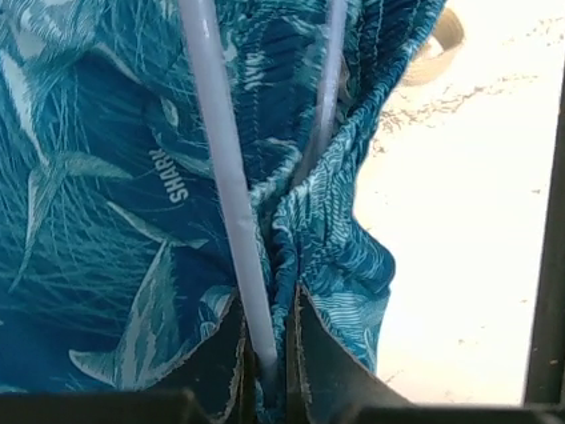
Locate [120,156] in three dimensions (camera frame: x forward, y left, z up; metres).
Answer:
(0.220, 0.068, 0.023)

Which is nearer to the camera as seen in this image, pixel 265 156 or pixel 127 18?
pixel 265 156

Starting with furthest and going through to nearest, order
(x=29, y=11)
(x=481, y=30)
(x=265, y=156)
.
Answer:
(x=481, y=30), (x=29, y=11), (x=265, y=156)

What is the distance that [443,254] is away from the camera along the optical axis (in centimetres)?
23.7

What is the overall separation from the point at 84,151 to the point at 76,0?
58 millimetres

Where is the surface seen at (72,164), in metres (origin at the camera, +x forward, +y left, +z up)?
(0.215, 0.086, 0.019)

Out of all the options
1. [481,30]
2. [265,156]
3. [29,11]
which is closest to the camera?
[265,156]

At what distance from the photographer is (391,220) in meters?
0.236

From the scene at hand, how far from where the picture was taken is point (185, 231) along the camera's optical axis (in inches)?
8.72

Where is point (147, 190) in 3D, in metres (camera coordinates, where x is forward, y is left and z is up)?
(0.222, 0.057, 0.009)

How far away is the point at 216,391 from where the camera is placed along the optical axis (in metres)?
0.077

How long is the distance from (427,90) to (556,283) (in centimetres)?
10.8

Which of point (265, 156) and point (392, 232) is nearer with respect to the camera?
point (265, 156)

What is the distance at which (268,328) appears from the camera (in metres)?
0.109

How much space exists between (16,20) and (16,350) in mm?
123

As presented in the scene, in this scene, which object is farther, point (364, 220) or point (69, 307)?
point (364, 220)

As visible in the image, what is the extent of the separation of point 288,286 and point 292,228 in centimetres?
1.5

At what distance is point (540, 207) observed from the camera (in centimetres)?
23.6

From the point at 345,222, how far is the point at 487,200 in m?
0.105

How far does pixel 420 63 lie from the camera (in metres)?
0.232

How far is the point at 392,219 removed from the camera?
0.774 feet

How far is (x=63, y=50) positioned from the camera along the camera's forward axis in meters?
0.199

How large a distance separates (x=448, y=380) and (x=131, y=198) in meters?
0.166
